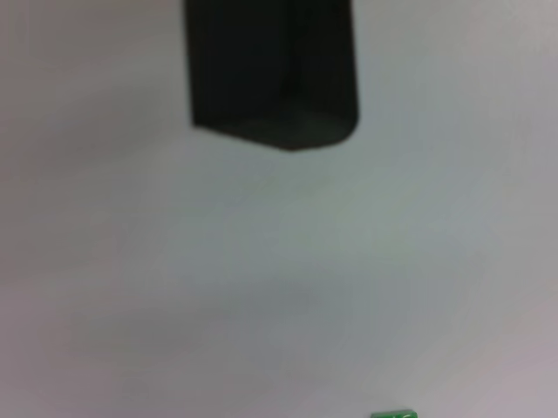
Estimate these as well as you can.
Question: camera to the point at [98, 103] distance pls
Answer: 23.7 cm

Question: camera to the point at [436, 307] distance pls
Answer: 20.5 cm

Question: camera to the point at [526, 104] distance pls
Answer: 22.1 cm

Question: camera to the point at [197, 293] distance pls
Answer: 21.4 cm

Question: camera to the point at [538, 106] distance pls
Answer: 22.0 cm

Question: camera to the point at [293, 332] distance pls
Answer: 20.7 cm

